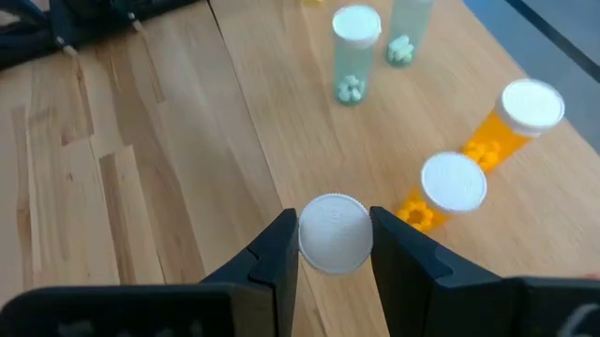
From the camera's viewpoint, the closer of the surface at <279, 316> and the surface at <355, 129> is the surface at <279, 316>.
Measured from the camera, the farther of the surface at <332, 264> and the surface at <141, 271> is the surface at <141, 271>.
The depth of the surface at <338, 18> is 6.5 inches.
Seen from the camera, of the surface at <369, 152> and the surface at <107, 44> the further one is the surface at <107, 44>.
